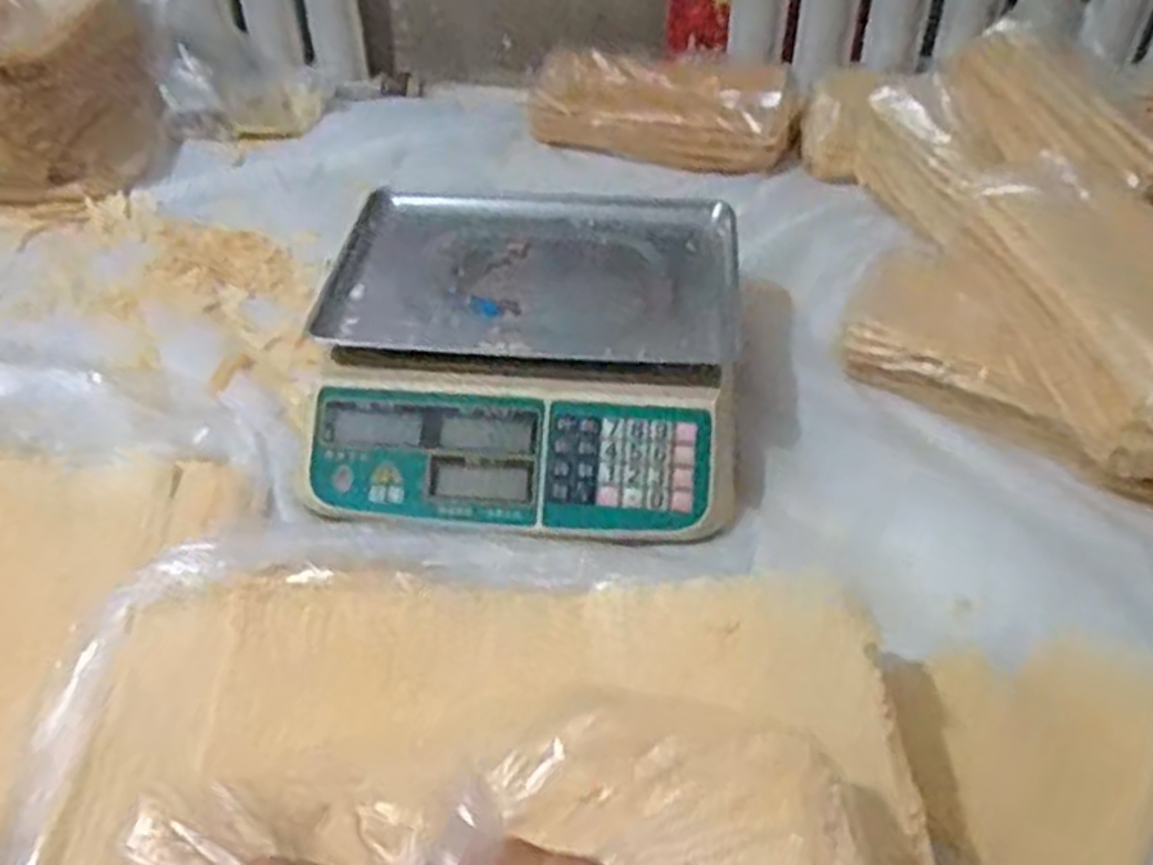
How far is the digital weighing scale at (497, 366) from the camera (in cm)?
82.4
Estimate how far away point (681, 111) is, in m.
1.151
